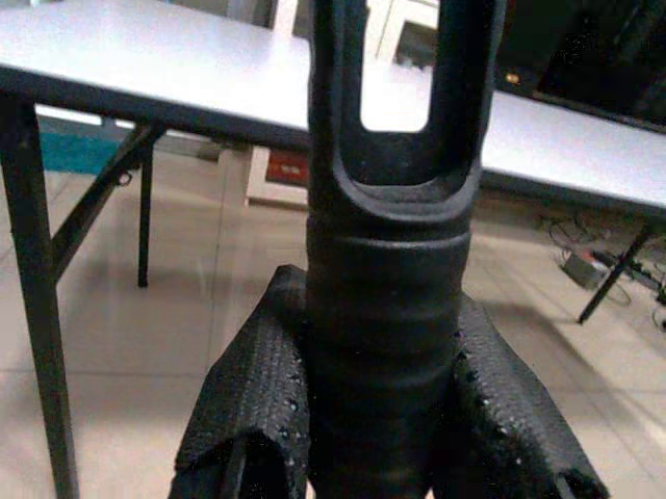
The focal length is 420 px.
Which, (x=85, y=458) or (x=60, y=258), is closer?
(x=60, y=258)

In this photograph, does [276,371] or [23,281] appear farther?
[23,281]

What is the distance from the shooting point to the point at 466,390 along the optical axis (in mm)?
62

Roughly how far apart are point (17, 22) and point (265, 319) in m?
0.513

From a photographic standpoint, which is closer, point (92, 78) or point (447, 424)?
point (447, 424)

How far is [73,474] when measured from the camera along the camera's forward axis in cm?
65.0

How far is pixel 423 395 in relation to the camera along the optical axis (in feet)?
0.205

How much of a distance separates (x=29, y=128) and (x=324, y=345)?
0.406 m

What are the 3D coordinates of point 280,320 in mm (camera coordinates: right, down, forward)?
(-8, 13, 71)

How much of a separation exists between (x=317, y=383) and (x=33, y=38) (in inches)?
18.82

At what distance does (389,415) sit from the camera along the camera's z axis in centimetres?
6.3

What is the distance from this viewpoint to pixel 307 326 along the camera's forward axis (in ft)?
0.219

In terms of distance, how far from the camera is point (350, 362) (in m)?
0.061

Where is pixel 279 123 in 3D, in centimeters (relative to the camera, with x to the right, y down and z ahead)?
(-4.6, -10.8, 37.3)

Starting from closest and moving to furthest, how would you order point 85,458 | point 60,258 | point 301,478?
point 301,478, point 60,258, point 85,458

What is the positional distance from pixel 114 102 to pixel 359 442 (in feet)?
1.173

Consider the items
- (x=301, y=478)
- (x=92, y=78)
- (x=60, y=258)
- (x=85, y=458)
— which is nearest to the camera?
(x=301, y=478)

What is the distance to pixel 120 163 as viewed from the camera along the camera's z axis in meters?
0.515

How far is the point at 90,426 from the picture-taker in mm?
779

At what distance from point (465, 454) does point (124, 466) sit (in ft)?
2.820

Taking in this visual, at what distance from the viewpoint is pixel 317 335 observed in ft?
0.210

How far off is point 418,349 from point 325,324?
14 mm

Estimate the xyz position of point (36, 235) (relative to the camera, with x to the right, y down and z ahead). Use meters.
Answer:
(-0.293, -0.010, 0.420)
